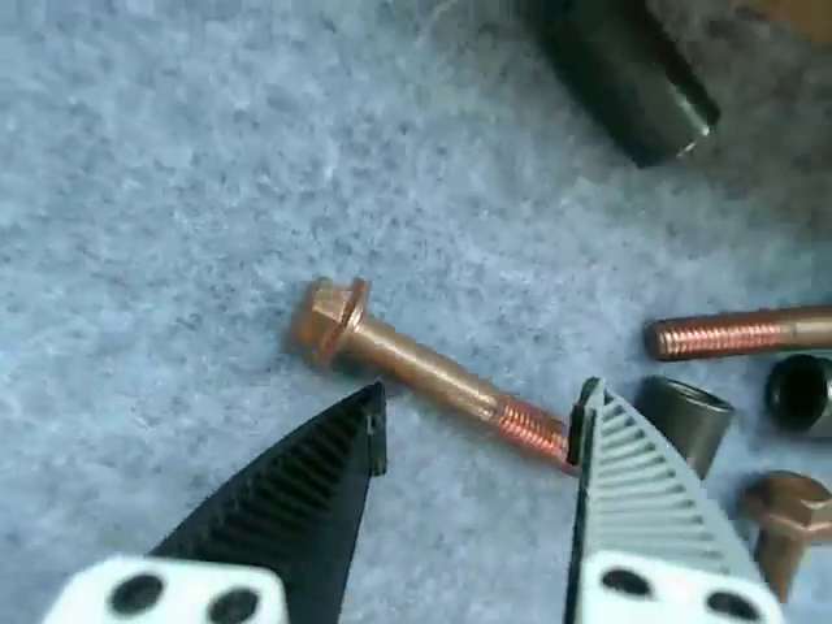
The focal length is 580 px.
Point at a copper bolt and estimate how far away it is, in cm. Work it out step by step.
Pixel: (416, 371)
Edge pixels: (302, 304), (556, 416)
Size in the image = √((556 − 302)² + (416 − 304)²) = 278 px
True size ≈ 6.2 cm
Distance from the camera = focal length × true size / size in the image = 580 × 6.2 / 278 = 12.9 cm
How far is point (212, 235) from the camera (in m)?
0.117
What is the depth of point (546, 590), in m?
0.144
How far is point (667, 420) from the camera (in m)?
0.125
